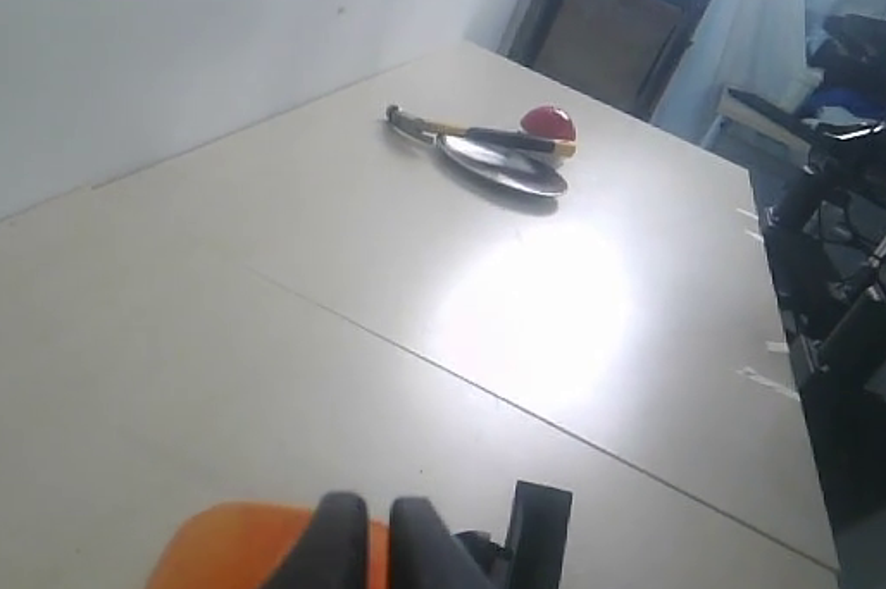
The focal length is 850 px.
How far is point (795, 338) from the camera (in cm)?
102.8
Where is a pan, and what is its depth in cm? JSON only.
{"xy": [499, 161], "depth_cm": 116.6}
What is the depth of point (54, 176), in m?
0.68
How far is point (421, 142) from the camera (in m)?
1.16
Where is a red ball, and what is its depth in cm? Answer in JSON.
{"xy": [549, 119], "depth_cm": 127.3}
